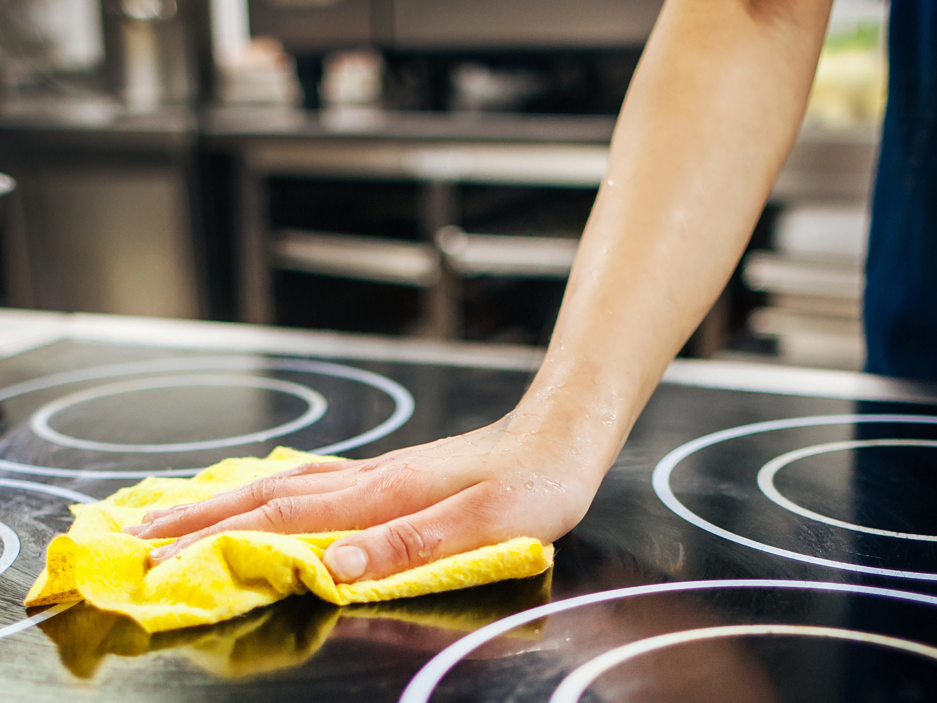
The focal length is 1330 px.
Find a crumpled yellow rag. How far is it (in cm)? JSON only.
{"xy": [232, 556], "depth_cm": 47.7}
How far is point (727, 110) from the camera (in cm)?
65.3
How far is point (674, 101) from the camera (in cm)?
65.1
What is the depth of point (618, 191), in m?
0.64
